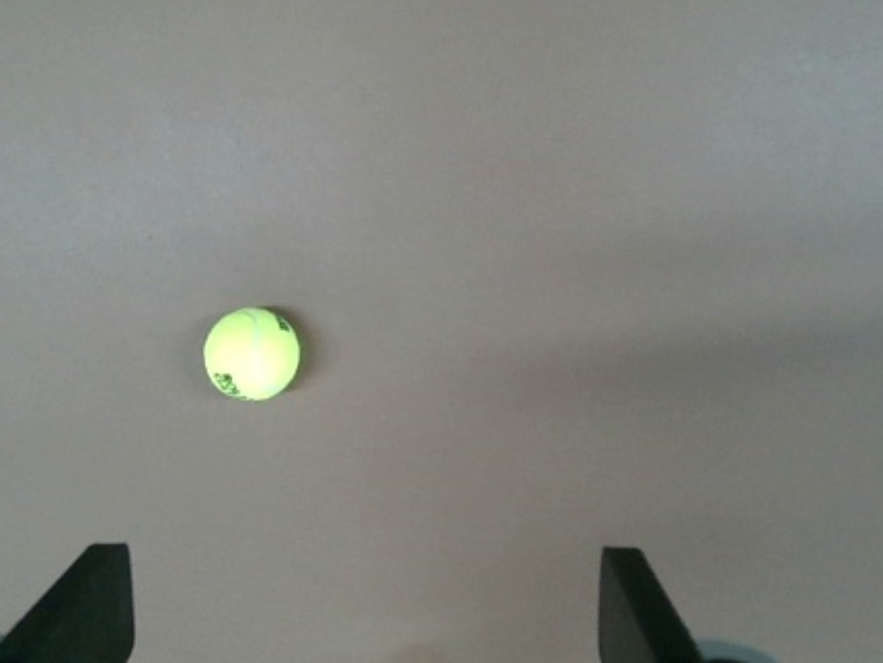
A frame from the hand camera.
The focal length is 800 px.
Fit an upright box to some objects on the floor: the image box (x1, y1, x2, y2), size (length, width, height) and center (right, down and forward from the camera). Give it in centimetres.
- yellow tennis ball: [203, 308, 300, 400], [6.7, 6.4, 4.4], [-13.9, 1.6, 59.3] cm

